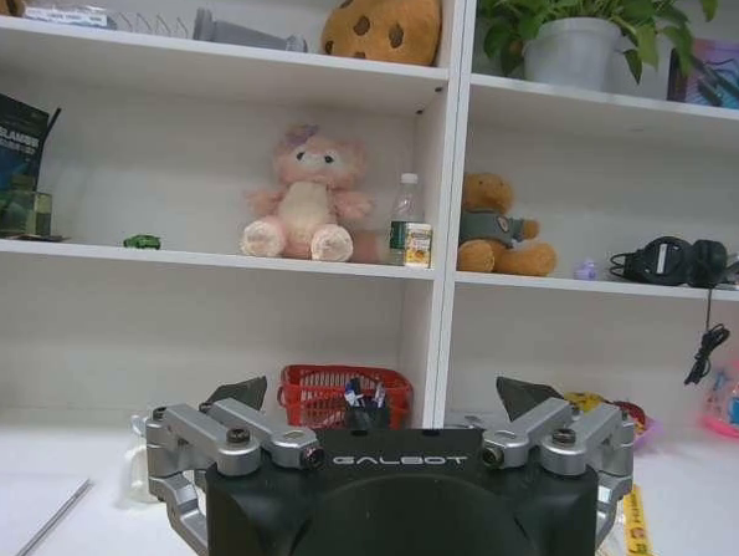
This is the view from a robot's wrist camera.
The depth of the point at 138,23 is 958 mm.
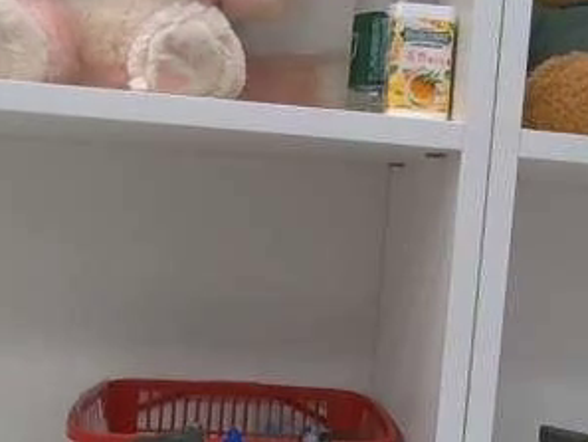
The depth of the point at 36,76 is 520 mm.
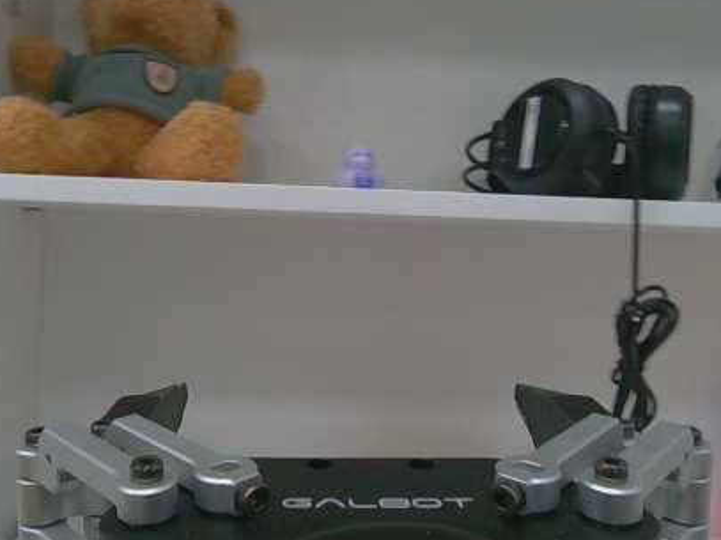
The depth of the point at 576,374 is 766 mm.
